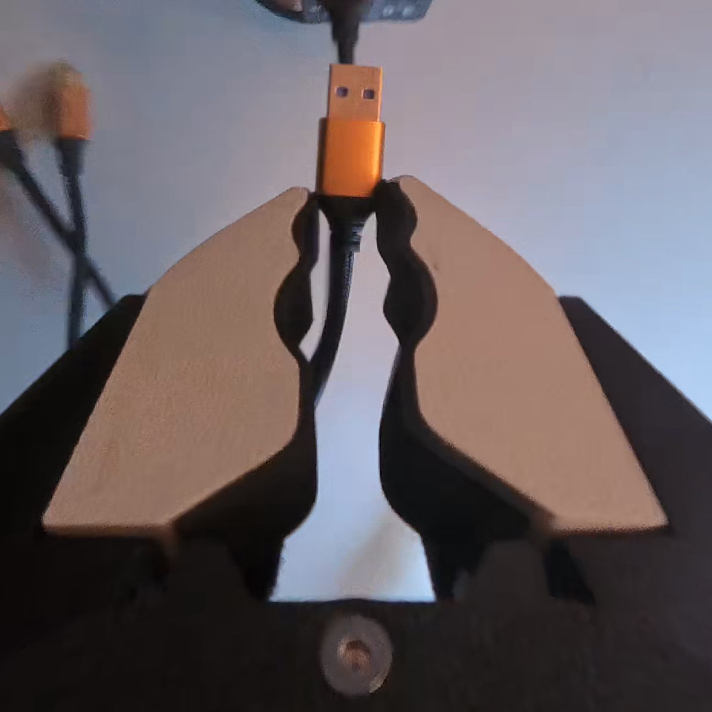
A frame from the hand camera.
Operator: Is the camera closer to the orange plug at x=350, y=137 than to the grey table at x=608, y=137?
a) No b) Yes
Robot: b)
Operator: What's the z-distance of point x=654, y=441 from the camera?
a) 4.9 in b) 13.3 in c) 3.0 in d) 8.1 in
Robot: c)
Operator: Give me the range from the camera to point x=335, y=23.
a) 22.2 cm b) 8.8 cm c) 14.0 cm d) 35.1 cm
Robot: c)
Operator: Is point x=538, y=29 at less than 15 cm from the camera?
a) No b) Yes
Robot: a)
